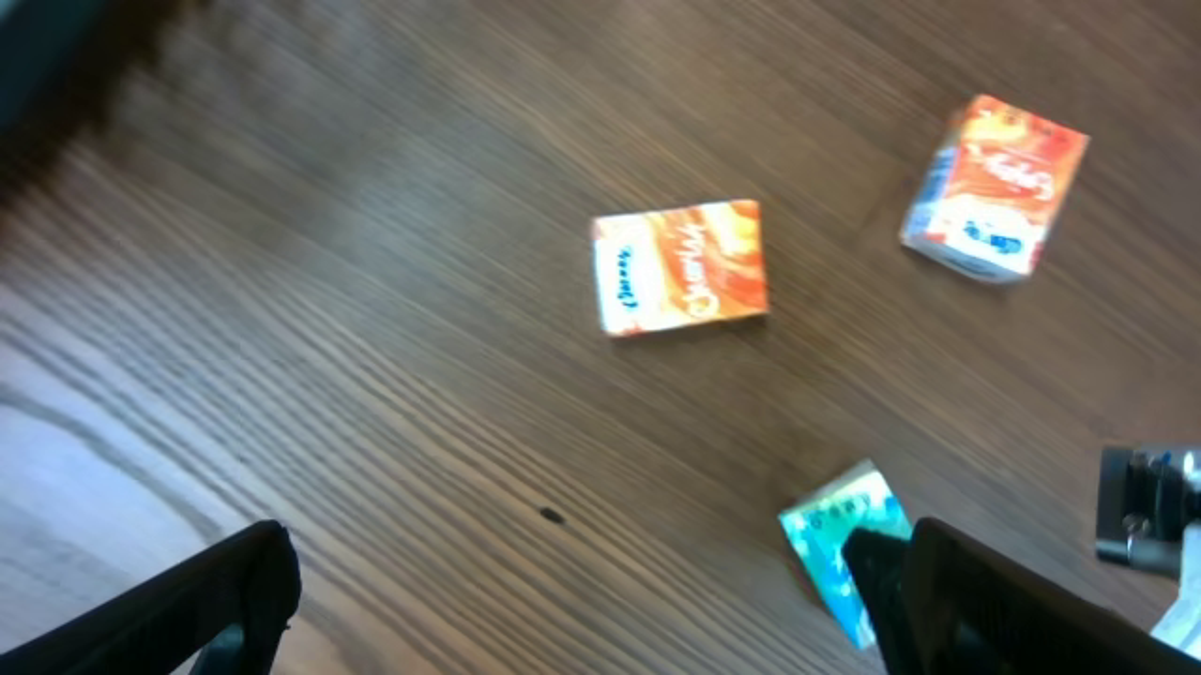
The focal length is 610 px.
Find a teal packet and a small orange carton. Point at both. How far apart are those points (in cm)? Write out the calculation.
Teal packet: pixel (852, 505), depth ≈ 27.8 cm
Small orange carton: pixel (678, 259), depth ≈ 26.2 cm
Gap across the image ≈ 13.8 cm
Depth gap = 27.8 − 26.2 = 1.6 cm
Straight-line distance = √(gap across the image² + depth gap²) = √(13.8² + 1.6²) = 13.9 cm
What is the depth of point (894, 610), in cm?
23.3
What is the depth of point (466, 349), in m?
0.29
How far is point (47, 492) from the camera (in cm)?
27.1
